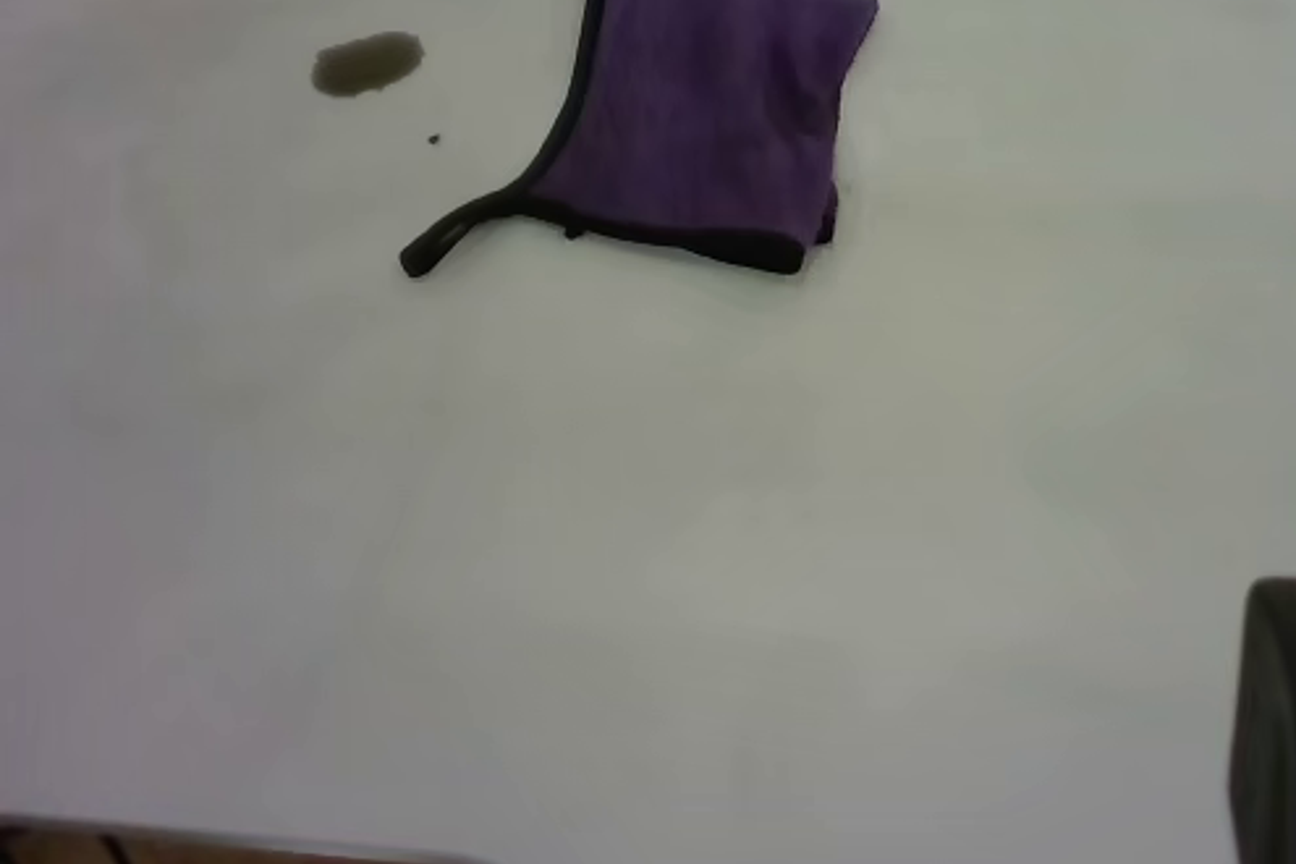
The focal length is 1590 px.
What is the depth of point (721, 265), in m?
0.544
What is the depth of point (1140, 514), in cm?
49.1
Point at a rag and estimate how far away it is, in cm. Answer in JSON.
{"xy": [708, 113], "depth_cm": 56.4}
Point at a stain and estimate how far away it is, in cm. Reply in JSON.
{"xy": [367, 66], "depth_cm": 59.4}
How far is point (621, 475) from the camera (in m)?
0.506
